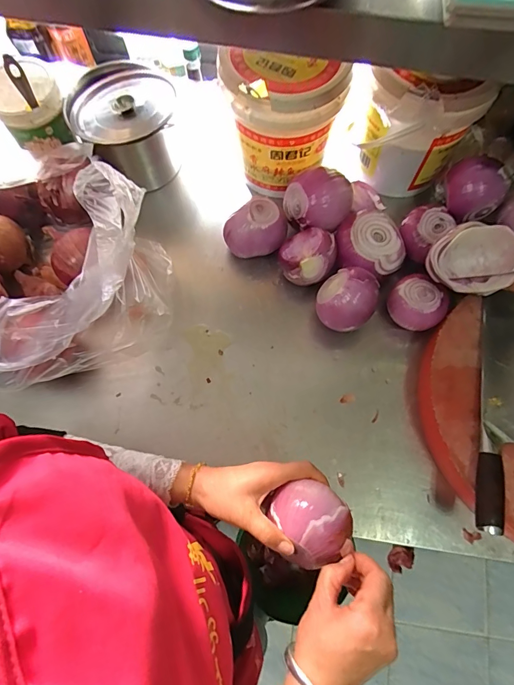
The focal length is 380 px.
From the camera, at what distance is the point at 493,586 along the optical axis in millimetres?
1087

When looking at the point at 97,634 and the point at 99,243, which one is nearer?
the point at 97,634

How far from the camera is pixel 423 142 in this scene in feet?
1.883

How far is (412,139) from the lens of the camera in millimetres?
569

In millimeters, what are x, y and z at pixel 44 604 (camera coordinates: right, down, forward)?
(-87, 108, 147)

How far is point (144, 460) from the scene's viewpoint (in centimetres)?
37.2

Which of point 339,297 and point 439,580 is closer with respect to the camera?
point 339,297

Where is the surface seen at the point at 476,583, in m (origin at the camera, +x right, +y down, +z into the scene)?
(0.679, 0.749, 1.092)

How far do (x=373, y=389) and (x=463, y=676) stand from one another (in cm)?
111.5

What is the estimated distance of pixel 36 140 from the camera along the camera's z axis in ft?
2.026

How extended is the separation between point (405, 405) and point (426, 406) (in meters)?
0.046

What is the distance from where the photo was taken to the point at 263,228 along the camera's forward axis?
59.4cm

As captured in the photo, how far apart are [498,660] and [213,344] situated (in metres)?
1.301

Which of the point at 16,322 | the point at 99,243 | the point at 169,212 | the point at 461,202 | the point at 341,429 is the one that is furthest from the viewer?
the point at 169,212

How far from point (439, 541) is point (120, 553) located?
0.448 m

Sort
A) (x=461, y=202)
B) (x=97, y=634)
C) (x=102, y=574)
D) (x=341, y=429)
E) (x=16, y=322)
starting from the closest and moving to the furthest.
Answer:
(x=97, y=634) < (x=102, y=574) < (x=16, y=322) < (x=341, y=429) < (x=461, y=202)

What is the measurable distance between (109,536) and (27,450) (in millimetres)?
65

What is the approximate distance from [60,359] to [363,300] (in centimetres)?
40.4

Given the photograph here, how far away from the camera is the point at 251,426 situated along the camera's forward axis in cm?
53.4

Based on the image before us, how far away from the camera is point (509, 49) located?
2.327 feet

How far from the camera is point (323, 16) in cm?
41.6

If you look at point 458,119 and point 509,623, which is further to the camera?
point 509,623

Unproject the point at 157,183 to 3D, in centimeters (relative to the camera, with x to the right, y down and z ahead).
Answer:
(-17.3, -27.2, 68.1)
